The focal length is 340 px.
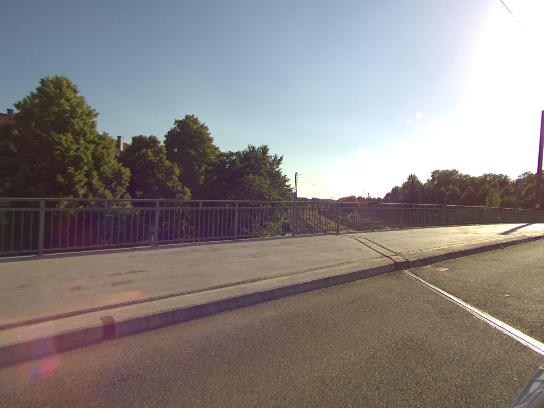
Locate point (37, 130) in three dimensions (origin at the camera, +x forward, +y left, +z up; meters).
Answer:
(25.31, 17.34, 5.23)

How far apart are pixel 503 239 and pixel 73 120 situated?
28644 mm

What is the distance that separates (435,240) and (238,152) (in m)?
29.1

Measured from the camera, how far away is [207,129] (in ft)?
164

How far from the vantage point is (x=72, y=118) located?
2718 cm

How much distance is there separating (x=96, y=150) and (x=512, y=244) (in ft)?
97.9

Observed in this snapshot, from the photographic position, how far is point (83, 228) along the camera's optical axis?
27090 millimetres

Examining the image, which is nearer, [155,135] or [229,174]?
[229,174]

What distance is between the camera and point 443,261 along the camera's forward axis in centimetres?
860

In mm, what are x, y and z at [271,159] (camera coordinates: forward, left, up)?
(38117, 18, 4864)

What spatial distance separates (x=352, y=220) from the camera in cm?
1380

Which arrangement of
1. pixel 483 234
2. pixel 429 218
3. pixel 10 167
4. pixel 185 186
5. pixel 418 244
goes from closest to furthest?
pixel 418 244 < pixel 483 234 < pixel 429 218 < pixel 10 167 < pixel 185 186

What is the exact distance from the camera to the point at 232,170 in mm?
32895

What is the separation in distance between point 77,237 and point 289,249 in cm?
2416

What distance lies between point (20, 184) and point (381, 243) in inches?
1020

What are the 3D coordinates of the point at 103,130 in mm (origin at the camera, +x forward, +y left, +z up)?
(30507, 15041, 6343)

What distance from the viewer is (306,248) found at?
8786 mm

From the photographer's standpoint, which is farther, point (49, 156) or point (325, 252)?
point (49, 156)

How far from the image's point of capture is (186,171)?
148 feet

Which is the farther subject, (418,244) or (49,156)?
(49,156)

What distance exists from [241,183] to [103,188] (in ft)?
42.0

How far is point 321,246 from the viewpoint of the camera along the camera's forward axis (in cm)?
917

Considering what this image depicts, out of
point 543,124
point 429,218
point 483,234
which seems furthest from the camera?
point 543,124
